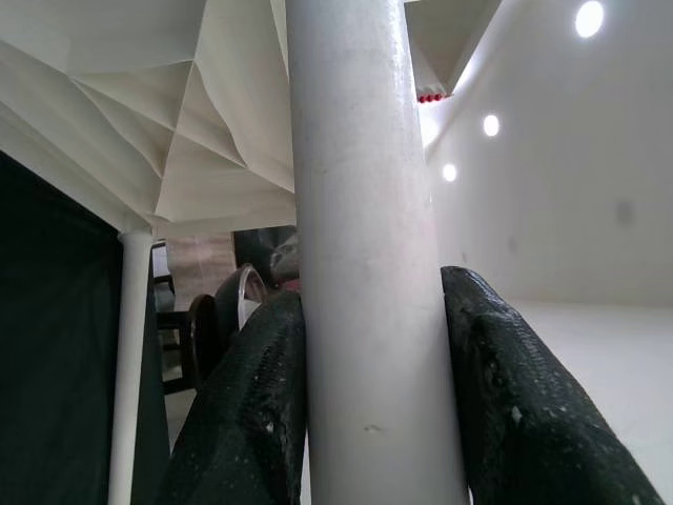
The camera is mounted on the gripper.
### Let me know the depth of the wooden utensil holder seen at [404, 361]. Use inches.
I'd need a view that shows the wooden utensil holder, and this one doesn't.

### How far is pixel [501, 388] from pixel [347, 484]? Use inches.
1.3 in

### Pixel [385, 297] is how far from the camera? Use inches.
3.1 in

